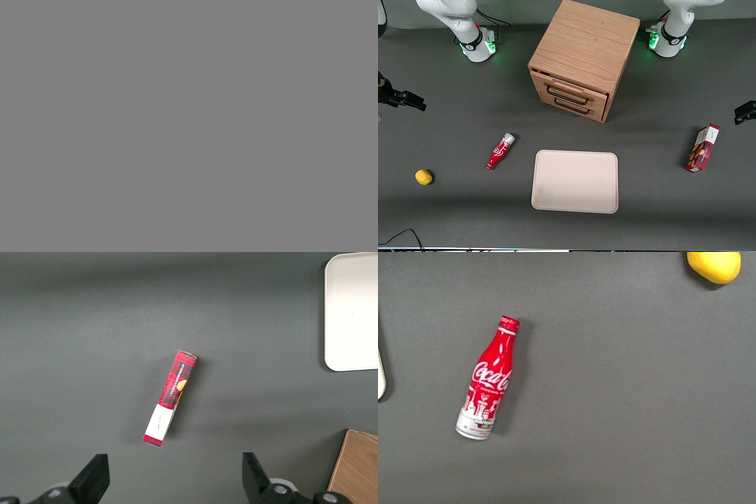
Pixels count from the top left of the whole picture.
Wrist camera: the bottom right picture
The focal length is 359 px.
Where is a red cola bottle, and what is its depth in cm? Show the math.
Location: (486, 380)
Endpoints: (470, 438), (510, 318)
Size in the image = √((510 - 470)² + (438 - 318)²) = 126 px
Physical size ≈ 19.2 cm
Distance = focal length · physical size / size in the image = 359 · 19.2 / 126 = 54.7 cm
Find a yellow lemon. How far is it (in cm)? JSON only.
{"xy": [713, 258], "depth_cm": 50.0}
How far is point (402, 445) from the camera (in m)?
0.59
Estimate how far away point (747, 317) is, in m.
0.56
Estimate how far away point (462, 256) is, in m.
0.53
